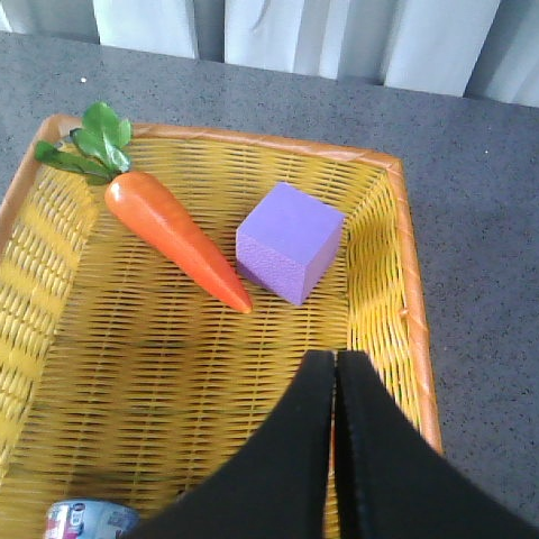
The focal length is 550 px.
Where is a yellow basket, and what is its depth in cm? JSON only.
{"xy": [125, 382], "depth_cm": 38.0}
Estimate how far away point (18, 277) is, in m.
0.363
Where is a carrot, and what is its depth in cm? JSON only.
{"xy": [142, 202], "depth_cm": 40.4}
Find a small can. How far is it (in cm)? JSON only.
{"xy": [72, 519], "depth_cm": 28.8}
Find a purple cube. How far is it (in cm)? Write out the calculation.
Position in the image: (289, 236)
Edge pixels: (262, 287), (311, 197)
Apparent span = sqrt((311 - 262)**2 + (287 - 197)**2) = 102 px
Physical span ~ 7.9 cm
Distance = focal length * physical span / apparent span = 550 * 7.9 / 102 = 42.6 cm
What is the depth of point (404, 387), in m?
0.364
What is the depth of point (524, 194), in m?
0.570
